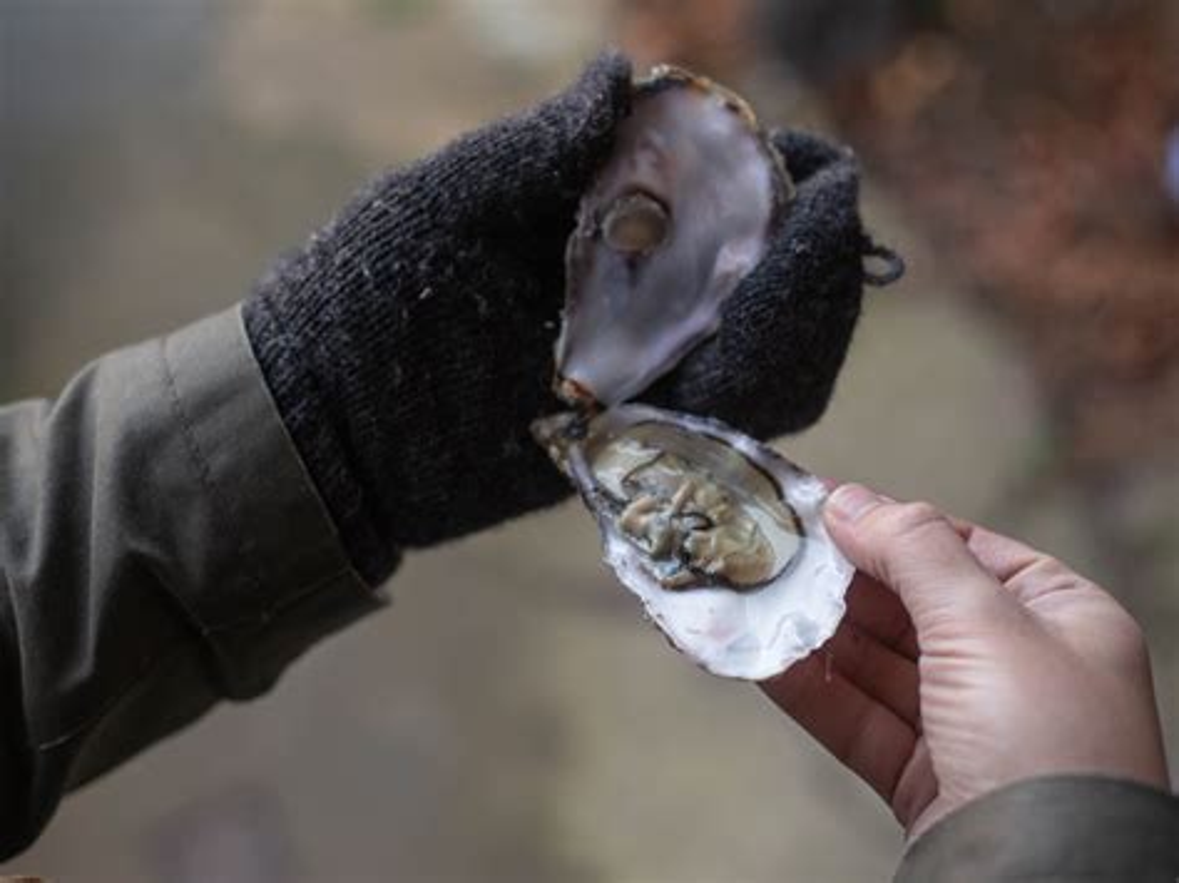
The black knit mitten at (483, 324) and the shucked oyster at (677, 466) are 69 millimetres apart.
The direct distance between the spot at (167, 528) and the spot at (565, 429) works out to 117 millimetres.
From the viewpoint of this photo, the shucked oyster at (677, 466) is 569 millimetres away.
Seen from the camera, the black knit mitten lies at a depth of 572 millimetres.
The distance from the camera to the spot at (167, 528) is 543 millimetres.
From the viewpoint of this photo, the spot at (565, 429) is 578 millimetres away.
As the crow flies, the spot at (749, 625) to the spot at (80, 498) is 185 millimetres.
